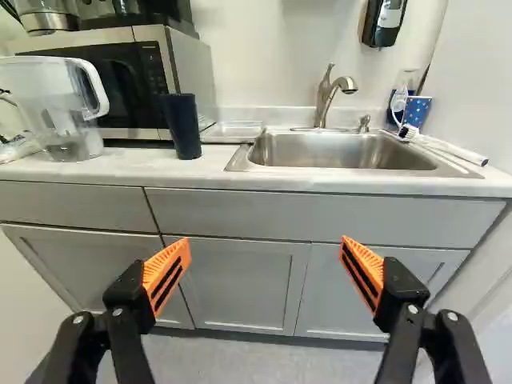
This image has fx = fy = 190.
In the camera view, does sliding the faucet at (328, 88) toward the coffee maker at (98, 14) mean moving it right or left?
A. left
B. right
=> A
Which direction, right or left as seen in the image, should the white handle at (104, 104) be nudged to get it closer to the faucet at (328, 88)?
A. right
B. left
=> A
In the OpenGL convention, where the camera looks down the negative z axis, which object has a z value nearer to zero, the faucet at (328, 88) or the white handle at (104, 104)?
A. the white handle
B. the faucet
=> A
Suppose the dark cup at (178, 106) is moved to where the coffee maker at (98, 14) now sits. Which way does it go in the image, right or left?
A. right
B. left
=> B
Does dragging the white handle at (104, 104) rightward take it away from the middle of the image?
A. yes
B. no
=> B
